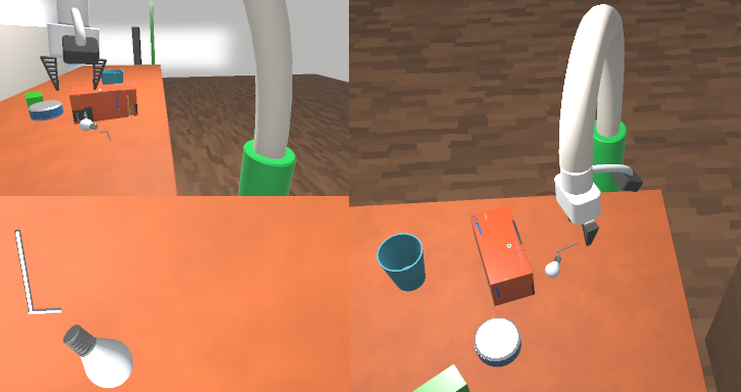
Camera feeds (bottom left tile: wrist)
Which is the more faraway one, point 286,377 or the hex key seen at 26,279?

Point 286,377.

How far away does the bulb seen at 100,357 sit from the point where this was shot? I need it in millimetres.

212 millimetres.

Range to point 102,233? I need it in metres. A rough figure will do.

0.20 metres.

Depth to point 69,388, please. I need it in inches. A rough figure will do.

10 inches.

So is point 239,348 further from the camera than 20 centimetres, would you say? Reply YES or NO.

YES.

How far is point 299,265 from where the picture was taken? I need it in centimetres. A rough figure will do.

24 centimetres.

